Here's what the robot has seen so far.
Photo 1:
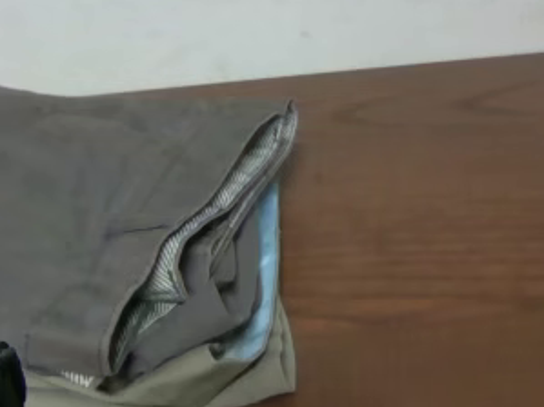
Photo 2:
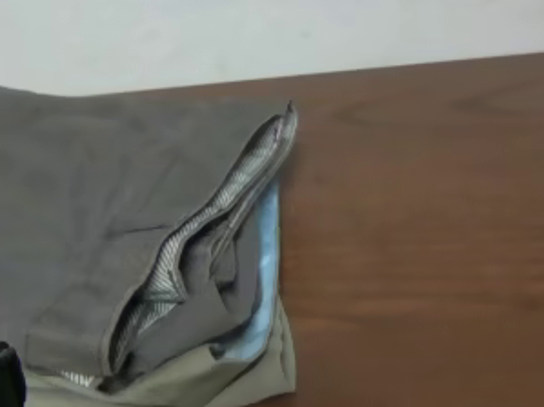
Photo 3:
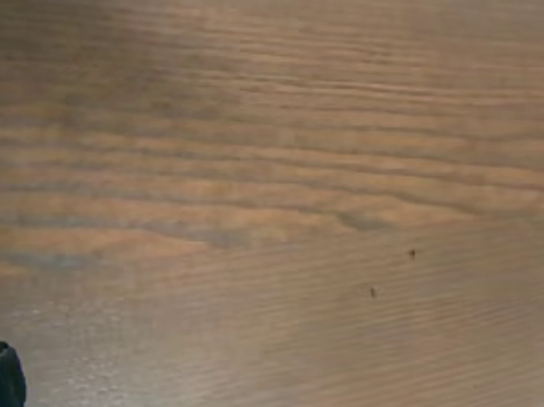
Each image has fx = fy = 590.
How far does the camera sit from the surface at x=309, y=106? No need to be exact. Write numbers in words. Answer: Three hundred fifty-three millimetres
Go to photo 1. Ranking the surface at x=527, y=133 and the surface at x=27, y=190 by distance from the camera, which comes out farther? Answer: The surface at x=527, y=133
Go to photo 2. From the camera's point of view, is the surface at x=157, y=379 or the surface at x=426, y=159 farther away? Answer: The surface at x=426, y=159
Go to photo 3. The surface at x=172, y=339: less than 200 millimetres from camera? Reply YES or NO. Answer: NO
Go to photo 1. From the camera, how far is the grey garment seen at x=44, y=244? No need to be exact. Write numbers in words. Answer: Three hundred nine millimetres
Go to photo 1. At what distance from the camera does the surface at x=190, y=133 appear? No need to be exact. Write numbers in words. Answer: Three hundred seventy millimetres
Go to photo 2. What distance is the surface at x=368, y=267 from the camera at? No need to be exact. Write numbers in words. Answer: Three hundred sixty-four millimetres
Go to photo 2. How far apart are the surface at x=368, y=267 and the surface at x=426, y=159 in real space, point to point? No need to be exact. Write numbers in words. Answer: One hundred thirty-five millimetres
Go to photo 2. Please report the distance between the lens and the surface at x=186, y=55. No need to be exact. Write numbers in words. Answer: Six hundred five millimetres
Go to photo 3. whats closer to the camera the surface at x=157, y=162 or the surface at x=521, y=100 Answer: The surface at x=157, y=162
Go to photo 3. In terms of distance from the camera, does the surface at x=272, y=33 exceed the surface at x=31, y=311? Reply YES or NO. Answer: YES
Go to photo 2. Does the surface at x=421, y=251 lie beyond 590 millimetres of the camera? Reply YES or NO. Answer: NO
